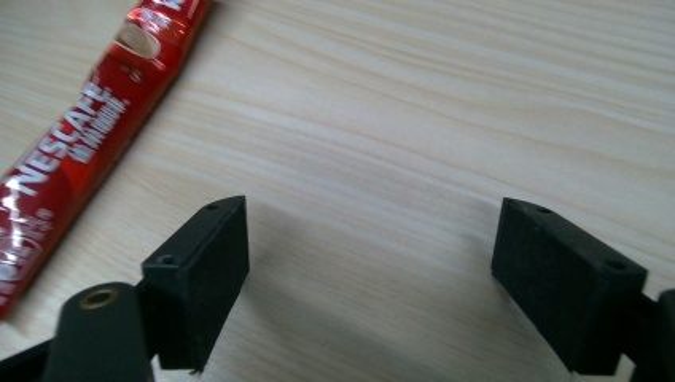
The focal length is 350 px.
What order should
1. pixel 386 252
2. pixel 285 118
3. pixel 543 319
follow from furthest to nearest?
1. pixel 285 118
2. pixel 386 252
3. pixel 543 319

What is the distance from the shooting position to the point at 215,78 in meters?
0.14

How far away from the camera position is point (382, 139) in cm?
12.2

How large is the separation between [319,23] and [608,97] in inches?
4.55

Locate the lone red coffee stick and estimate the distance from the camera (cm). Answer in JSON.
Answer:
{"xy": [75, 171], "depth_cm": 11.0}

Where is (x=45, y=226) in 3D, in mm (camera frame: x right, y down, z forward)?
(-90, 11, 105)

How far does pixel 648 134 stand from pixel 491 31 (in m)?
0.07

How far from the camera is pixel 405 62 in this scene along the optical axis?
0.14 m

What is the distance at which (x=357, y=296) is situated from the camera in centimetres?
10.1

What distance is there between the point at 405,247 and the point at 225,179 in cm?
6.3

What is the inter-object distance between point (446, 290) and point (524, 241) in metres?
0.03

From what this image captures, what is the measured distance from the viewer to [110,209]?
0.373 ft

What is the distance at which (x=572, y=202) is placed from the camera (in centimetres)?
11.1

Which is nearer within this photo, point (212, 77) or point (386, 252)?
point (386, 252)

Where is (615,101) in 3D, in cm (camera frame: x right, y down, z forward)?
(10.2, -3.3, 12.6)

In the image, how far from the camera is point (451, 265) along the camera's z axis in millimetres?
104

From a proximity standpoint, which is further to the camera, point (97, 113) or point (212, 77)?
point (212, 77)

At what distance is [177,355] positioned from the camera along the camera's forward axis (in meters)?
0.06
